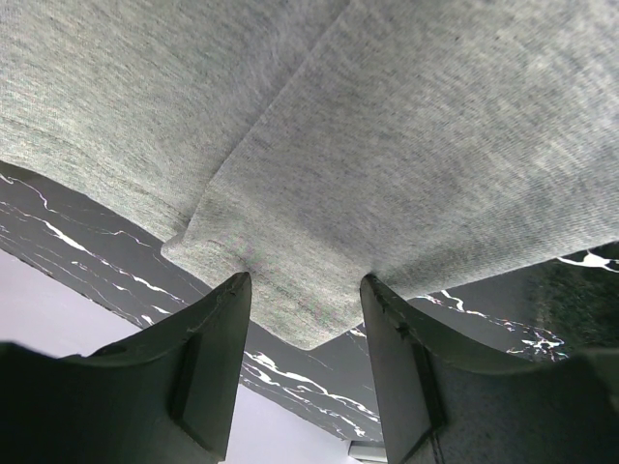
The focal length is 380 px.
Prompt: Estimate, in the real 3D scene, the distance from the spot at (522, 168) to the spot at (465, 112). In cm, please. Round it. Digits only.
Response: 2

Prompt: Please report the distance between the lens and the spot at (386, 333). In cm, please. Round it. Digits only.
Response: 11

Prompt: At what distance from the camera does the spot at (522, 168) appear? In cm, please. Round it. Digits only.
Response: 9

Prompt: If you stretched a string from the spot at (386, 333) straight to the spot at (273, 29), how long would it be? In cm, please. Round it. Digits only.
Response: 8

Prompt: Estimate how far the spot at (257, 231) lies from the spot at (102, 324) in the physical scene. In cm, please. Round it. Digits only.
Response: 29

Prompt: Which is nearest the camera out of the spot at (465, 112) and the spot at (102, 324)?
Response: spot at (465, 112)

